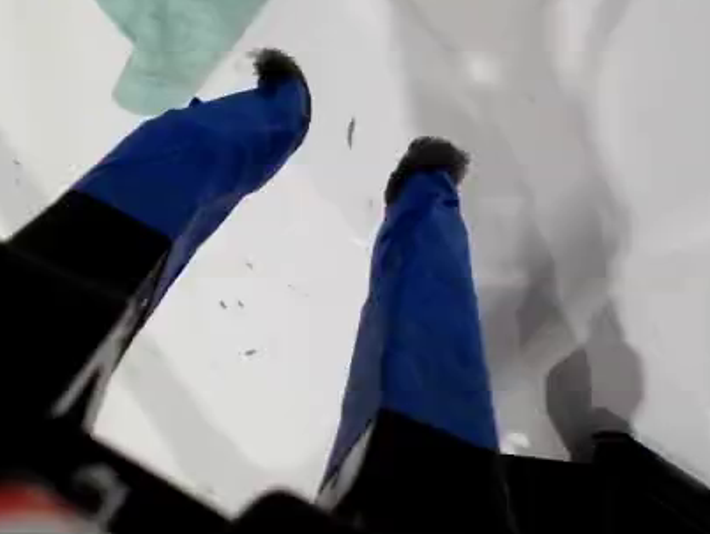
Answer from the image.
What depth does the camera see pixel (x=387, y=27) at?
29.7 centimeters

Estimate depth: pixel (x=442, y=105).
30.4 centimeters

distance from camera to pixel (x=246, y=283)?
37.0 centimeters

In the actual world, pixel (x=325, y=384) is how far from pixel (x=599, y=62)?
18.8 centimeters

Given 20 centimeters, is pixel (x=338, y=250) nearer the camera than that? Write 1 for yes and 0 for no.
0

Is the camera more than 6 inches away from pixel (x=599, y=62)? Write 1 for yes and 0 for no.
1

